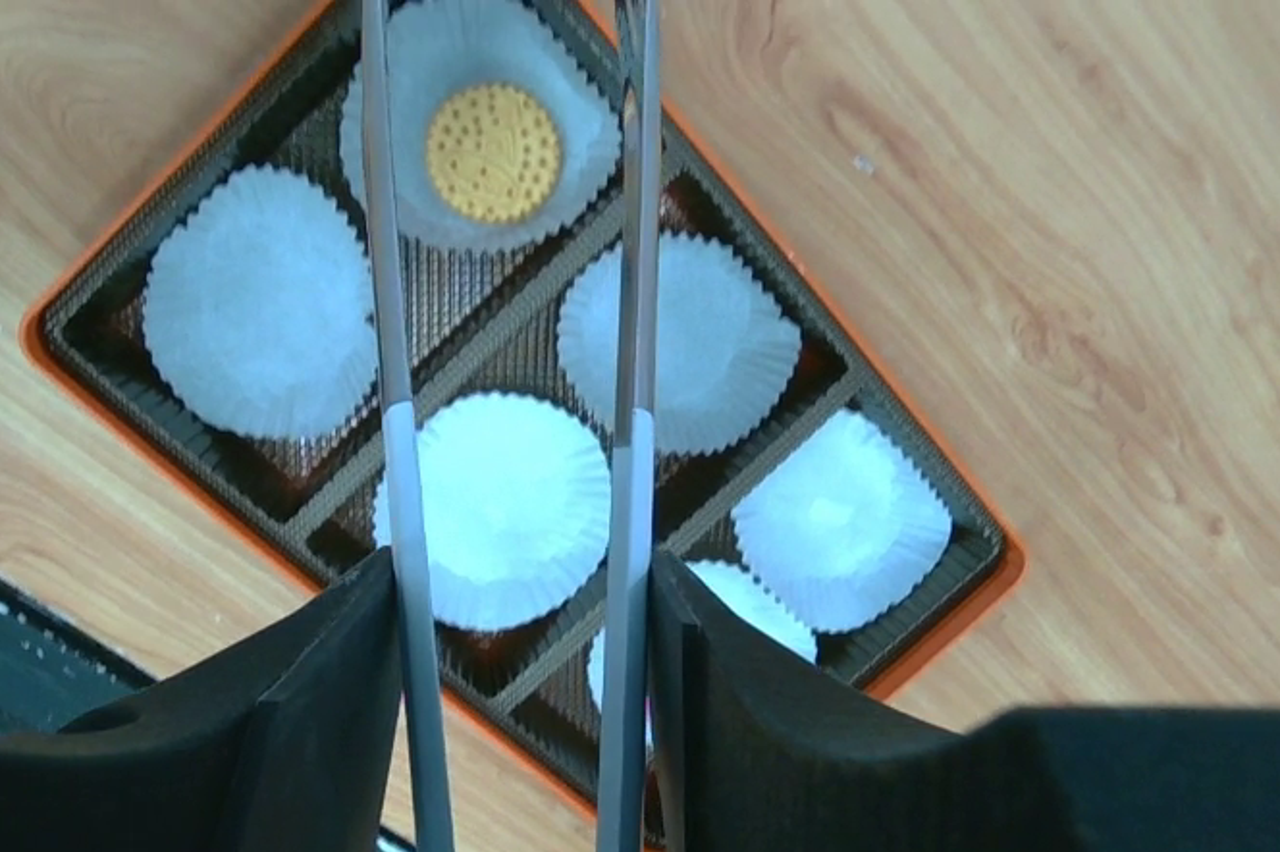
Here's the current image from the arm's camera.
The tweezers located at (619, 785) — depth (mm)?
About 122 millimetres

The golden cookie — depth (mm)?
About 293 millimetres

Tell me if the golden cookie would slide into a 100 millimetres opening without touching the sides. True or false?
True

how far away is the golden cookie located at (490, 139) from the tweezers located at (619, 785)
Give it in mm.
About 237 millimetres

